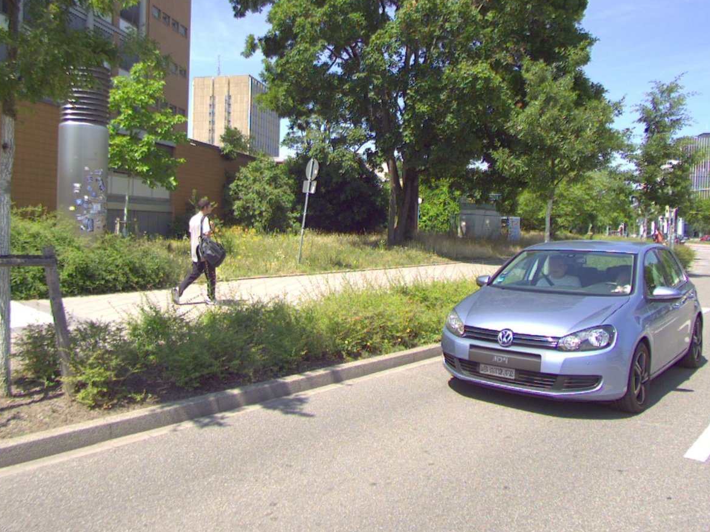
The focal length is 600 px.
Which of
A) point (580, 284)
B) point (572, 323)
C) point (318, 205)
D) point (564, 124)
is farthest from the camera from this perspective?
point (318, 205)

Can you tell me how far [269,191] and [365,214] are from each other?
7012mm

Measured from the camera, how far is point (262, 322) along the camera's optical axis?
6813 millimetres

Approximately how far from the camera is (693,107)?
73.3 ft

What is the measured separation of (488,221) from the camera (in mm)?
40351

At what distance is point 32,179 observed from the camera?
18.0 metres

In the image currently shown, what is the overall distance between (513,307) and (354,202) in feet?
100

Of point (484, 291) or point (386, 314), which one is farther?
point (386, 314)

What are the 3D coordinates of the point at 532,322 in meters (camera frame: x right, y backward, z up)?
(1.53, -5.56, -0.47)

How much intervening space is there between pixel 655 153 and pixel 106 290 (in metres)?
19.8

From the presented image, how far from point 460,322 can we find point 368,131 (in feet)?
64.2

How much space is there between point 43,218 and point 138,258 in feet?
6.16

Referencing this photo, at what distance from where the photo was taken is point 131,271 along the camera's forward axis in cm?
1096

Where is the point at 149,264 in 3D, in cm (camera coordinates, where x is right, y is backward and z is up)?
(-397, -1126, 2)

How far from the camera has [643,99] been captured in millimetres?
23099

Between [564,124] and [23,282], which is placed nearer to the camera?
[23,282]

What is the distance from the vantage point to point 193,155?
28.0 metres

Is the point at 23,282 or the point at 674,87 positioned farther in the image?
the point at 674,87

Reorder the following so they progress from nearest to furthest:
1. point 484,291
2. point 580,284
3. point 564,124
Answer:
point 484,291 < point 580,284 < point 564,124

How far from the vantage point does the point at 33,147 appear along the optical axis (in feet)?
58.9

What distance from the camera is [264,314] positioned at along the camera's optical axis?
6973 millimetres

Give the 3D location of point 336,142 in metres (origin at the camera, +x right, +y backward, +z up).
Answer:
(-0.78, -23.87, 4.75)

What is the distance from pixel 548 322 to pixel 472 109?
19.2 meters
